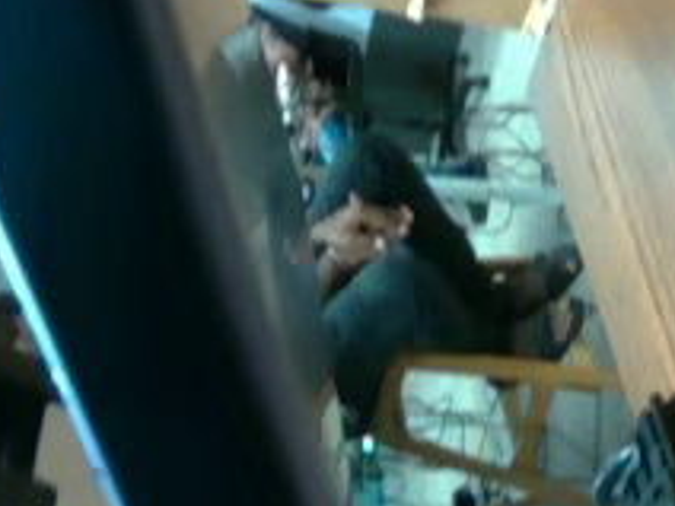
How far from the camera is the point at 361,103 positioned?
11.088ft

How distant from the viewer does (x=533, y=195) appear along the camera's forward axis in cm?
248.7

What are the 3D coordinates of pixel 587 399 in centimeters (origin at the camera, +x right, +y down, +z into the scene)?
(55.0, 32.1, 220.0)

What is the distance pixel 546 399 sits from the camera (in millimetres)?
2202

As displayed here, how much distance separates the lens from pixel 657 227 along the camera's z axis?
0.610 meters

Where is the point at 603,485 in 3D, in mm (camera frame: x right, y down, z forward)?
(155, 135, 579)

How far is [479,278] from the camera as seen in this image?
2.059 m

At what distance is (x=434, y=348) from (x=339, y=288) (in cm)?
22.4

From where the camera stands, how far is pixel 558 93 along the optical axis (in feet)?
2.608

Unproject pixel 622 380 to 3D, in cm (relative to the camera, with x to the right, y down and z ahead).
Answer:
(18.3, 8.2, 64.1)

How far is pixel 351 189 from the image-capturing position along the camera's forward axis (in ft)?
6.640

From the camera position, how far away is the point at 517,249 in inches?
94.95

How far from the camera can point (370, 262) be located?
186.9 centimetres
